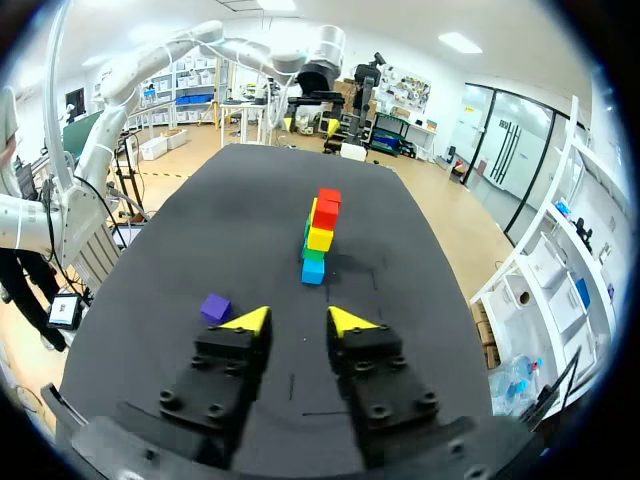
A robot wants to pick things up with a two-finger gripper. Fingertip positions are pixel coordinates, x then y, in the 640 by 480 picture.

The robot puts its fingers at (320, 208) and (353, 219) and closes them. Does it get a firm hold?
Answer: No

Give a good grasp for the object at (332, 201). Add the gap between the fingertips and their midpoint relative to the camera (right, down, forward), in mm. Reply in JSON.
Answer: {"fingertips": [[306, 214], [342, 223]], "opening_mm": 54, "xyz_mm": [26, -20, 307]}

